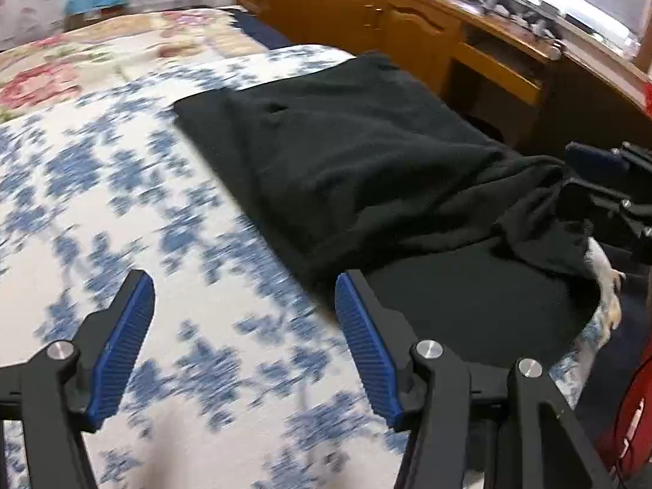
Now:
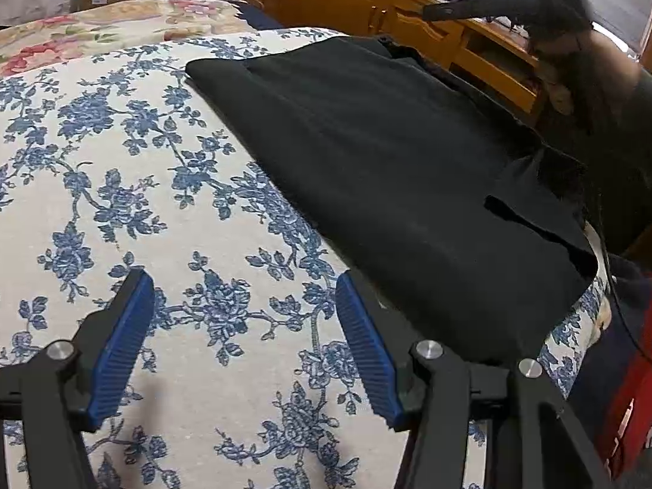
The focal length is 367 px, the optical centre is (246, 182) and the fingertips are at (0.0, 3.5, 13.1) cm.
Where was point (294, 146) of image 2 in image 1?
[282, 196]
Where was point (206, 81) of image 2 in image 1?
[193, 122]
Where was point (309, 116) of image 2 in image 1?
[297, 159]
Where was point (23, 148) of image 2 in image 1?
[13, 211]
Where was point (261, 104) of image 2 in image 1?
[250, 146]
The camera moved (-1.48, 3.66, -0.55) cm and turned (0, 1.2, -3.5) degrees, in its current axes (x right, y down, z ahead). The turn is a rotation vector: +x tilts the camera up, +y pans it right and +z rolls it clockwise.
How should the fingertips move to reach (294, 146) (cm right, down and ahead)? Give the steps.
In image 1: (282, 196)
Lens distortion: small
Without the rotation = (282, 196) rotated by (0, -1.2, 3.5) degrees = (273, 198)
Disparity in y = 198 - 146 = 52 px
Pixels from centre = 198 - 182 = 16 px
Depth = (focal length * move down - pixels from centre * move ahead) / disparity = (367 * 3.66 - 16 * (-0.55)) / 52 = (1343.22 - (-8.8)) / 52 = 1352.02 / 52 = 26.0 cm
Right of the camera = (x - centre x) * depth / focal length = (294 - 246) * 26.0 / 367 = 3.4 cm
Down from the camera = (y - centre y) * depth / focal length = (146 - 182) * 26.0 / 367 = -2.6 cm
Offset = (right, down, depth) - fingertips = (3.4, -2.6, 26.0) - (0.0, 3.5, 13.1) = (3.4, -6.1, 12.9) cm
Would closing now pinch that exact spot? no
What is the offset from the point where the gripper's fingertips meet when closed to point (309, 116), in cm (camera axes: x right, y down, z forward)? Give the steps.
In image 1: (297, 159)
Lens distortion: small
Without the rotation = (297, 159) rotated by (0, -1.2, 3.5) degrees = (290, 162)
Disparity in y = 162 - 116 = 46 px
Pixels from centre = 162 - 182 = -20 px
Depth = (focal length * move down - pixels from centre * move ahead) / disparity = (367 * 3.66 - (-20) * (-0.55)) / 46 = (1343.22 - 11) / 46 = 1332.22 / 46 = 29.0 cm
Right of the camera = (x - centre x) * depth / focal length = (309 - 246) * 29.0 / 367 = 5.0 cm
Down from the camera = (y - centre y) * depth / focal length = (116 - 182) * 29.0 / 367 = -5.2 cm
Offset = (right, down, depth) - fingertips = (5.0, -5.2, 29.0) - (0.0, 3.5, 13.1) = (5.0, -8.7, 15.9) cm
Would closing now pinch that exact spot? no
